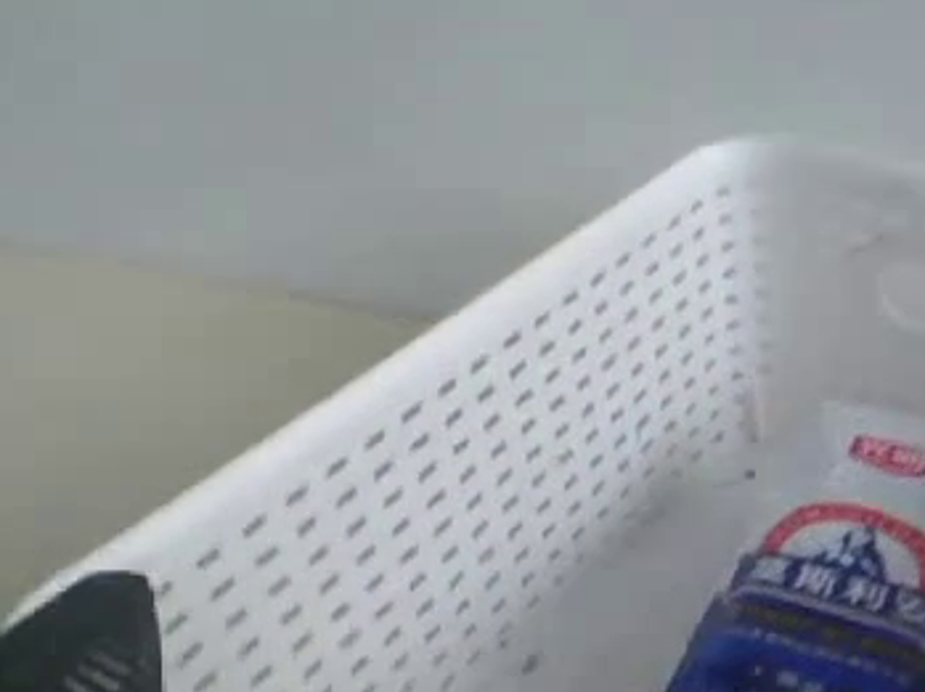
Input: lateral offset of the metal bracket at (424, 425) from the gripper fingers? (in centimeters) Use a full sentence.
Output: I don't see any metal bracket in this image.
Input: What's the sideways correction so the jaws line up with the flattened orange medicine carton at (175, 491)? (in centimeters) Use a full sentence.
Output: I can't tell, because I don't see any flattened orange medicine carton.
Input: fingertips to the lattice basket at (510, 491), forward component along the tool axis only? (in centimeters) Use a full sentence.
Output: The fingertips would come level with the lattice basket at (510, 491) after a forward move of 15.1 cm.
